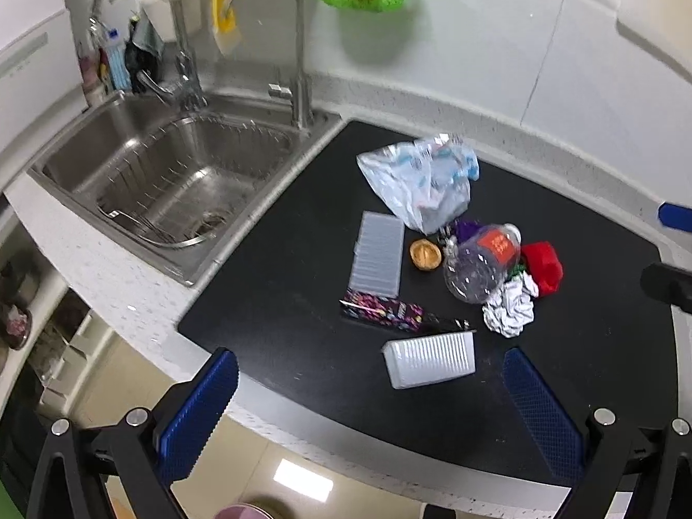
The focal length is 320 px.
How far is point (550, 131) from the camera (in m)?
0.46
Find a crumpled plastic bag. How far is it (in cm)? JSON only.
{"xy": [420, 179], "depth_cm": 37.7}
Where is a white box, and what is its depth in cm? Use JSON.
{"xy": [431, 353], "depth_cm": 25.1}
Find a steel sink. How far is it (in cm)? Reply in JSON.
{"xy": [171, 174], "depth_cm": 57.0}
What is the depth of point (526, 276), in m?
0.29
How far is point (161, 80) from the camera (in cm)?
64.2
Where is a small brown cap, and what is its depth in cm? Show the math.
Pixel: (426, 254)
Opposite edges: (418, 239), (433, 269)
Size in the image = sqrt((433 - 418)^2 + (269 - 239)^2) = 34 px
Actual size: about 3.9 cm
Depth = focal length * actual size / size in the image = 320 * 3.9 / 34 = 36.7 cm
